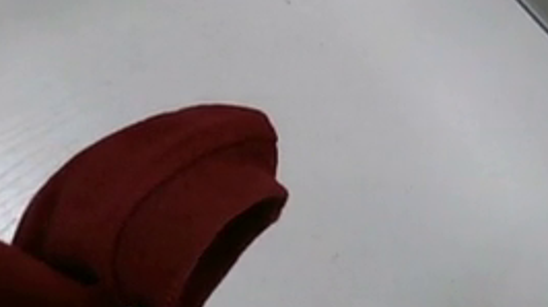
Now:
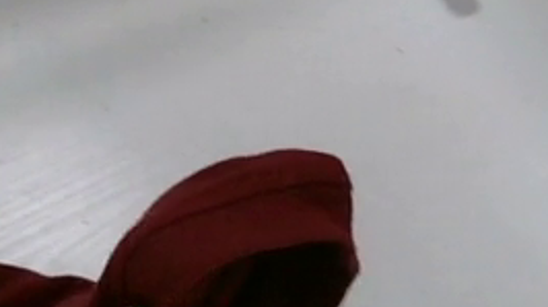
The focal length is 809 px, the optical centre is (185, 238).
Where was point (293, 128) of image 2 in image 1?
[181, 83]
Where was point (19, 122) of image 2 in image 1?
out of view
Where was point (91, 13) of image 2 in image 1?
out of view
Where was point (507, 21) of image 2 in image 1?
out of view
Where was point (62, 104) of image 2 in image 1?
out of view
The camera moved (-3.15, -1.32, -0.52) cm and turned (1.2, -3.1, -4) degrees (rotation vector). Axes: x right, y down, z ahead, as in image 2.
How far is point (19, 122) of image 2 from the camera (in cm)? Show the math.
In image 1: out of view, so can't triangulate
Depth by eye ≈ 36.2 cm
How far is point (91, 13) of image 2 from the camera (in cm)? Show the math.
In image 1: out of view, so can't triangulate
Depth by eye ≈ 40.2 cm
